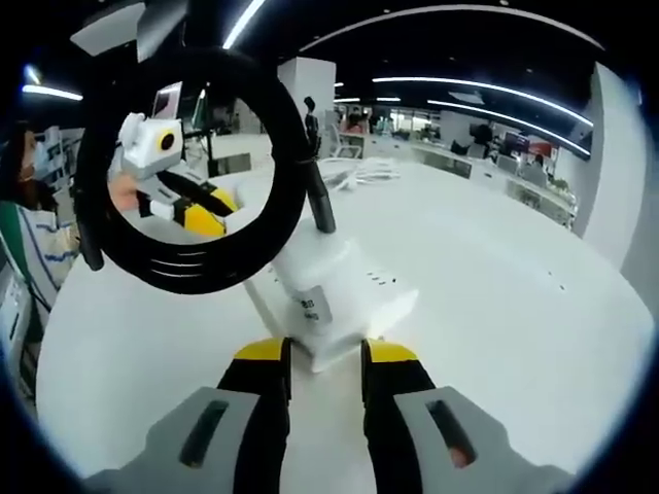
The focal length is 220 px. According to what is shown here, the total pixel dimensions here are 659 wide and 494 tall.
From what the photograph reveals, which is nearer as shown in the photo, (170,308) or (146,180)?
(170,308)

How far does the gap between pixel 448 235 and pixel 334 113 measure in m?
3.87

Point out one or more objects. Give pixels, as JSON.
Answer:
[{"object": "thick black cable", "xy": [196, 257]}]

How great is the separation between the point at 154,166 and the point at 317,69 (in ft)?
15.38

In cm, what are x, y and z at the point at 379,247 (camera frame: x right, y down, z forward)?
(5.9, 0.1, 24.5)

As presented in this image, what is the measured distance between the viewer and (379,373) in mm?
78

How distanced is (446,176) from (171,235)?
0.87m

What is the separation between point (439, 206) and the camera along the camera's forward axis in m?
0.39

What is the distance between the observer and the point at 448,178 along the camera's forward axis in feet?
2.31

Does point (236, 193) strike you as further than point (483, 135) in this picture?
No

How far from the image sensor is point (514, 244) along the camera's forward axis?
0.28 m

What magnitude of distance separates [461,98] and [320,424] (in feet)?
17.66

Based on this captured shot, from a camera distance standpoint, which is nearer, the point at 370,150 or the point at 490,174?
the point at 490,174

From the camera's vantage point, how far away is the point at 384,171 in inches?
18.75

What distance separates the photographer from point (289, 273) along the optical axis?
3.80 inches

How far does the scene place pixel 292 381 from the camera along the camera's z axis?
0.361 ft

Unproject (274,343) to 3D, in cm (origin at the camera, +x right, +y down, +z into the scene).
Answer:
(-2.6, 4.7, 9.7)

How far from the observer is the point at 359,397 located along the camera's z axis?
103mm
